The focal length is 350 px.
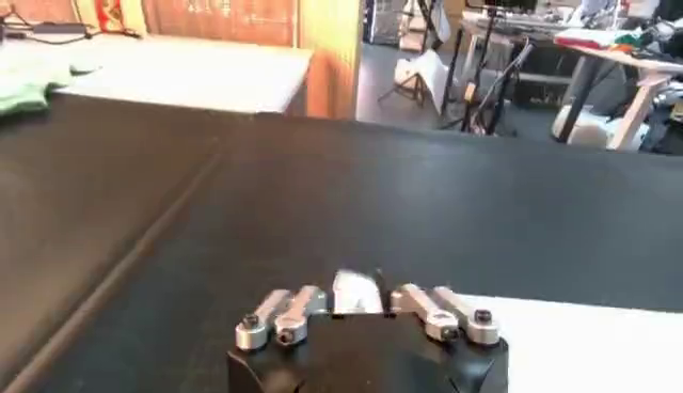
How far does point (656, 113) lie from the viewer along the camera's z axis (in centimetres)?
265.9

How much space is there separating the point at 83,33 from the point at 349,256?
1.19 m

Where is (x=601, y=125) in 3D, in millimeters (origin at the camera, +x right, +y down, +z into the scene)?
(1819, -495, 2423)

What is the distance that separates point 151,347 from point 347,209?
20.0cm

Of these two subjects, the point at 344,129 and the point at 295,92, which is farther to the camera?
the point at 295,92

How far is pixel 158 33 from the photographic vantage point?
125.1 centimetres

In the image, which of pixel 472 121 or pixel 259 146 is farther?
pixel 472 121

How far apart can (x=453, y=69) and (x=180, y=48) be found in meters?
2.94

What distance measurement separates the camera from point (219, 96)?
63.1 cm

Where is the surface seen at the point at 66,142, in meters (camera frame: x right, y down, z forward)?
(-0.344, -0.069, 0.441)

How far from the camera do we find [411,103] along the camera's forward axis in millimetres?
3448

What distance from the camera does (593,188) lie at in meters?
0.41

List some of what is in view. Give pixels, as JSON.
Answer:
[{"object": "shirt", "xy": [358, 289]}]

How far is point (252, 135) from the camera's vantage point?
1.610 feet

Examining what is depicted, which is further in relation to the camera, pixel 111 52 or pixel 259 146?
pixel 111 52

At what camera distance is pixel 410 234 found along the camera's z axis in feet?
1.06

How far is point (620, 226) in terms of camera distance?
352 millimetres

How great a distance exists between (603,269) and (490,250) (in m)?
0.09
